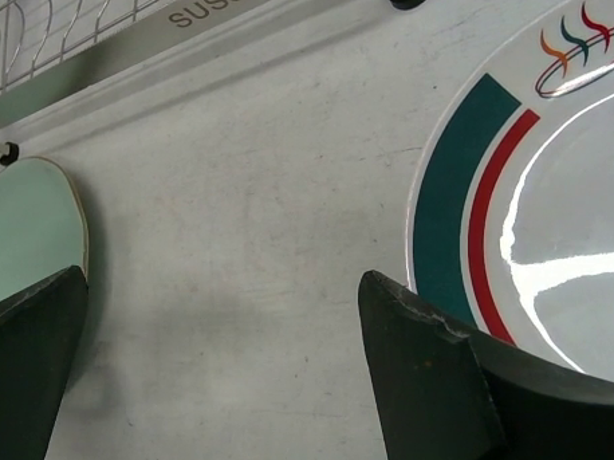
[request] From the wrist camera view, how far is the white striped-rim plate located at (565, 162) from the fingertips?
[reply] around 152 millimetres
